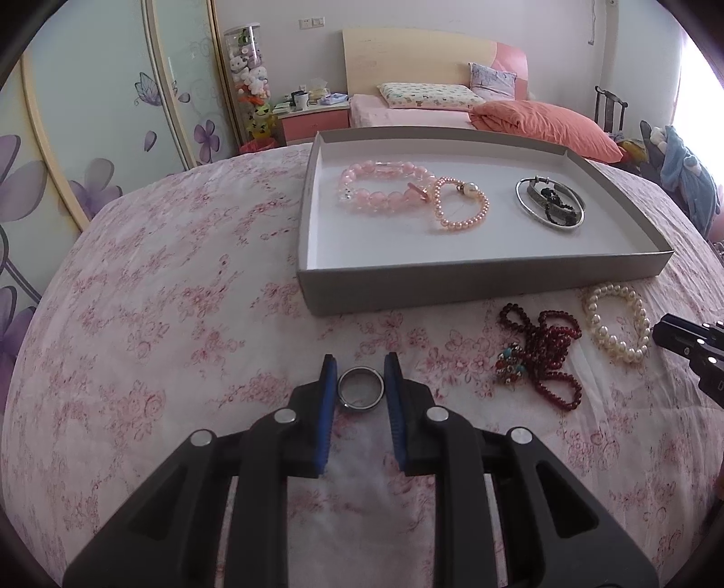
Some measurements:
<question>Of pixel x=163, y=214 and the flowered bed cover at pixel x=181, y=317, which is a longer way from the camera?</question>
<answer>Pixel x=163, y=214</answer>
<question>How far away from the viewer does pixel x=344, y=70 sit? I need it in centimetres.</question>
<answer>150.6cm</answer>
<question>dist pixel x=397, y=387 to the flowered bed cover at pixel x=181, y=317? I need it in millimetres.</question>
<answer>143mm</answer>
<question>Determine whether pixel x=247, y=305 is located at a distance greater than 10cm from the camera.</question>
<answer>Yes</answer>
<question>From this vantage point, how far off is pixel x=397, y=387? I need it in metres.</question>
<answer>0.092m</answer>
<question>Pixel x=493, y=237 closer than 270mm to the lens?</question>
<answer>Yes</answer>
